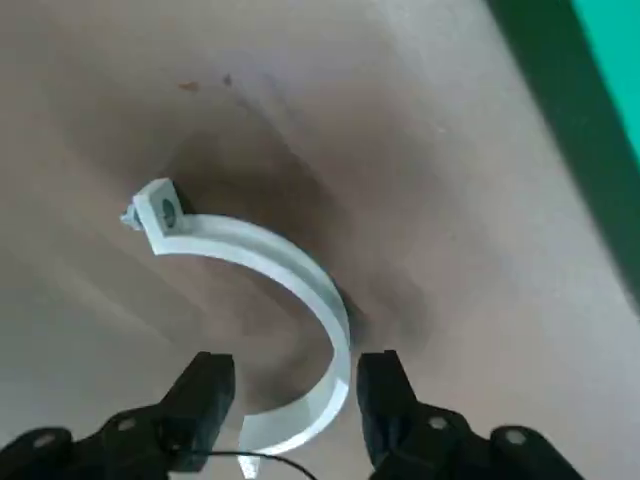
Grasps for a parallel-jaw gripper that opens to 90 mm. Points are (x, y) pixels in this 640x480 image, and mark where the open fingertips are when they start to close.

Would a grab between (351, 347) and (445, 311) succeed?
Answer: No

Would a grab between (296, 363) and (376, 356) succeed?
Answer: Yes

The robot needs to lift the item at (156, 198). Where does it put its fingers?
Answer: [[301, 321], [373, 314]]

